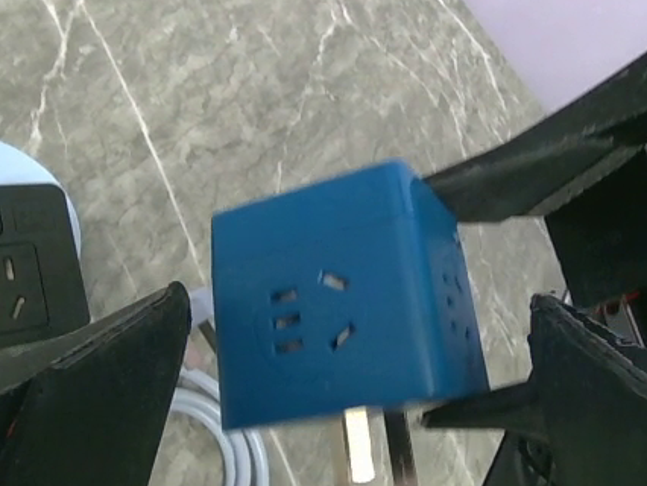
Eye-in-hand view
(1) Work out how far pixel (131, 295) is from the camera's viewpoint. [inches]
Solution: Estimated at 12.9 in.
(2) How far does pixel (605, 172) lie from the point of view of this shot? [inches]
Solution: I'd say 7.5 in.
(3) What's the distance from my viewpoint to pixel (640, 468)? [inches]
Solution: Somewhere near 3.2 in.
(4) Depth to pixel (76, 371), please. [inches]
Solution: Around 3.9 in.
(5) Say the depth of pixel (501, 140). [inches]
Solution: Close to 22.6 in.
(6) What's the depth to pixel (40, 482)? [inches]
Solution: That's 3.5 in.
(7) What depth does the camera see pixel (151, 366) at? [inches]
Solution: Somewhere near 5.1 in.
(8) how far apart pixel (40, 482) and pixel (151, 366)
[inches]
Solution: About 1.6 in, straight-line.
